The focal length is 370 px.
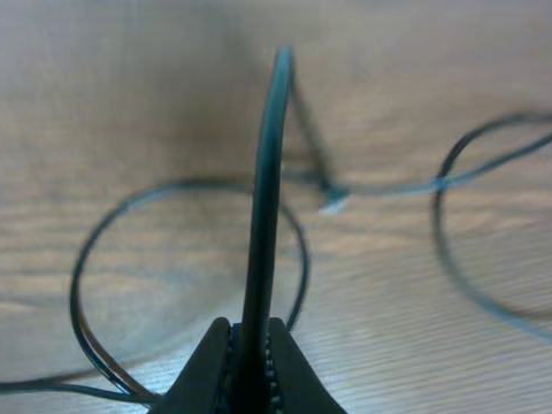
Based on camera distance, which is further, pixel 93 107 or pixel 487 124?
pixel 487 124

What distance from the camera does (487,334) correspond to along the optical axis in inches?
11.04

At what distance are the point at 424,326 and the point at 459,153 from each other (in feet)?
0.44

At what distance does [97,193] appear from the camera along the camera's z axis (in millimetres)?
248

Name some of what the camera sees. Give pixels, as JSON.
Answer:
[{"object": "black cable", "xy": [266, 173]}]

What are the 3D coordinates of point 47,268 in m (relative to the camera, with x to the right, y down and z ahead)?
(-0.151, 0.041, 0.235)

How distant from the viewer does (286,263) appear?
0.862 feet

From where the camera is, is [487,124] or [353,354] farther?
[487,124]

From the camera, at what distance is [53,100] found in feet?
0.83

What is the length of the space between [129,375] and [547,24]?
43.4 centimetres

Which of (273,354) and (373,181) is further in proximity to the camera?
(373,181)

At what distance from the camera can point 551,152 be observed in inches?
12.41

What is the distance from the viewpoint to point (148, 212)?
25.2 cm

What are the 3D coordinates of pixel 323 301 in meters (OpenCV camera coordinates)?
(0.033, 0.066, 0.264)

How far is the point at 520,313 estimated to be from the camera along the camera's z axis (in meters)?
0.29

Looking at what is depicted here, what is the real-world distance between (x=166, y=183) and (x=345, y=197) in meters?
0.13

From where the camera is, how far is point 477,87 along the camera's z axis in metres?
0.31

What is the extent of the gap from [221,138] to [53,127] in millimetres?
118
